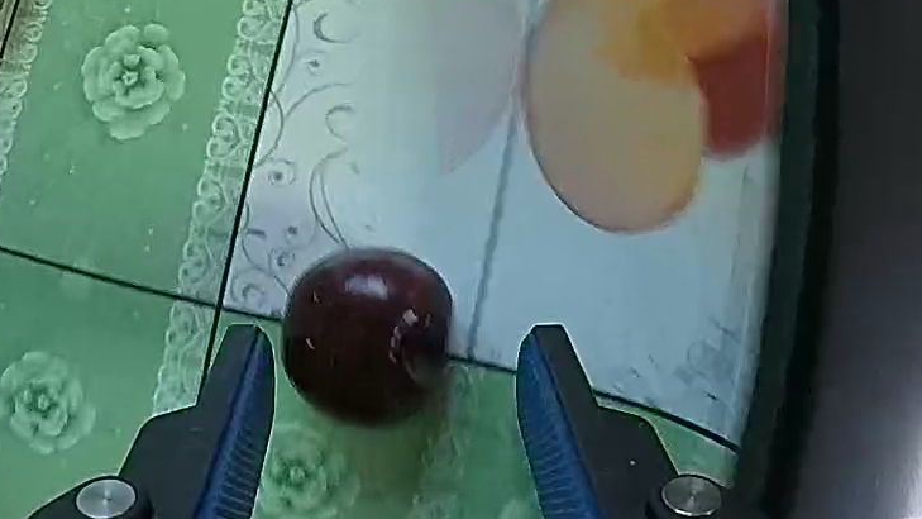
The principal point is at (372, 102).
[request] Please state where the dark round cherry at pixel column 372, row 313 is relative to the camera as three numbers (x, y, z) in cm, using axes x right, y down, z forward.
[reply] (-0.1, 2.4, 11.3)
